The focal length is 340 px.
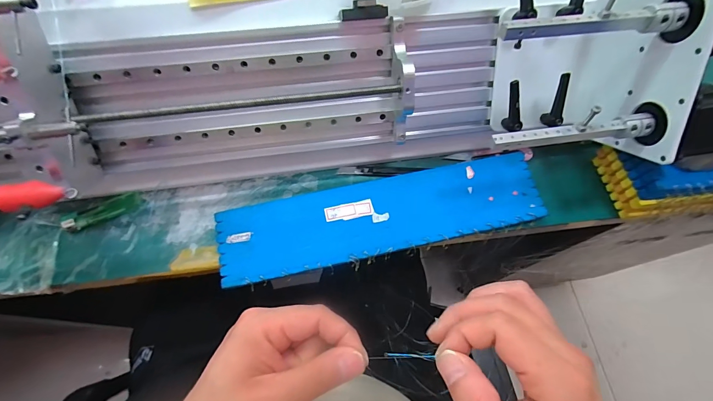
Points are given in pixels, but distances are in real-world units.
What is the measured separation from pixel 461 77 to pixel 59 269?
46.1cm

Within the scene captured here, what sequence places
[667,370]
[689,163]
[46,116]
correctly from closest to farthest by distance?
1. [46,116]
2. [689,163]
3. [667,370]

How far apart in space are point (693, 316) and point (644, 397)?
1.026 feet

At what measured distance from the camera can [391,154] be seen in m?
0.400

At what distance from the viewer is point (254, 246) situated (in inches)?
13.60

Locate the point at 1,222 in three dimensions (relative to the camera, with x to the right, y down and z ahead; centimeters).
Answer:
(-37.8, 2.4, 36.6)

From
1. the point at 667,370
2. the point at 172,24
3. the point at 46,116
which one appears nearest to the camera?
the point at 46,116

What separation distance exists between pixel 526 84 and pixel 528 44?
0.041 metres

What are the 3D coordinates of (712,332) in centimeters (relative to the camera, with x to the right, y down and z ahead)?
(111.8, 41.5, 108.0)

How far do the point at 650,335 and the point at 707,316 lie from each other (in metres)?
0.166

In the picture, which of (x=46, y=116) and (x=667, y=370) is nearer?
(x=46, y=116)

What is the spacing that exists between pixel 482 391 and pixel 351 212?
0.690ft

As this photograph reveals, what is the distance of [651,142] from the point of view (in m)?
0.306

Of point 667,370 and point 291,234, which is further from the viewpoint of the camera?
point 667,370

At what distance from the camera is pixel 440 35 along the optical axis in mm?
349

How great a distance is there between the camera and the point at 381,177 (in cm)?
38.9

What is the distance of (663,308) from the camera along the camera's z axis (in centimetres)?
117.3

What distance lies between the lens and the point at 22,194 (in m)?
0.236

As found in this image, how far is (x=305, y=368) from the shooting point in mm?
226

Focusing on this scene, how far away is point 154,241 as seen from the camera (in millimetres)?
358

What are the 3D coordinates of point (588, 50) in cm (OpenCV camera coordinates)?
(24.5, -15.8, 36.3)

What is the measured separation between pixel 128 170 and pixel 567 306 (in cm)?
122.9
